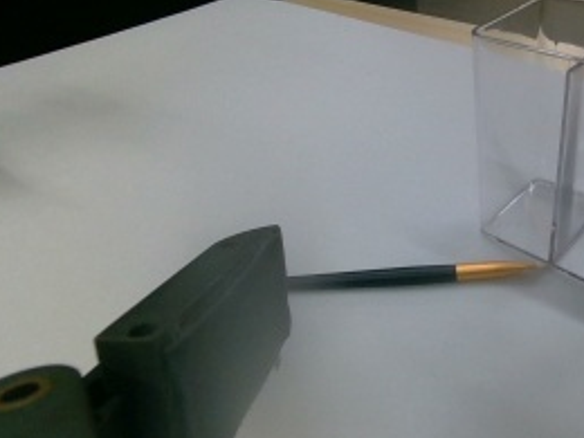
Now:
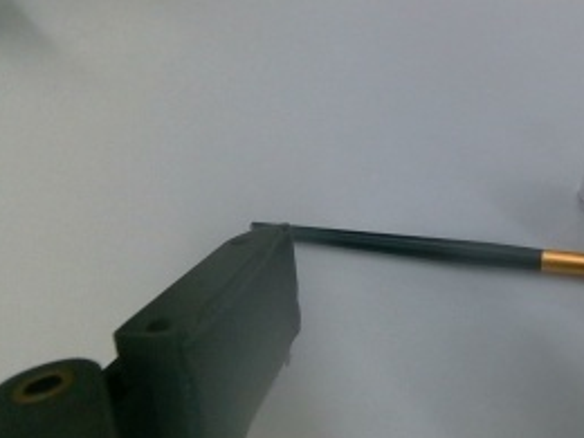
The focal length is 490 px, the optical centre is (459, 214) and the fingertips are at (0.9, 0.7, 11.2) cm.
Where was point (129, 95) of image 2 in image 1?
[104, 210]
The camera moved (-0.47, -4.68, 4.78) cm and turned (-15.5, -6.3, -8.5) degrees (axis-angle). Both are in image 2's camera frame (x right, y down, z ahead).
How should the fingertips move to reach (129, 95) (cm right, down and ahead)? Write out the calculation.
Same point in image 1: (104, 210)
Lens distortion: small
Without the rotation = (104, 210) rotated by (15.5, 6.3, 8.5) degrees = (179, 31)
Shift in y = 31 - 95 = -64 px
Pixels from centre = 31 - 214 = -183 px
Depth = (focal length · move down - pixels from centre · move ahead) / shift = (490 · (-4.68) - (-183) · 4.78) / (-64) = (-2293.2 - (-874.74)) / (-64) = -1418.46 / (-64) = 22.2 cm
Right of the camera = (x - centre x) · depth / focal length = (129 - 459) · 22.2 / 490 = -15.0 cm
Down from the camera = (y - centre y) · depth / focal length = (95 - 214) · 22.2 / 490 = -5.4 cm
From the fingertips = (right, down, depth) - fingertips = (-15.0, -5.4, 22.2) - (0.9, 0.7, 11.2) = (-15.9, -6.1, 11.0) cm
Would the fingertips close on that exact spot? no
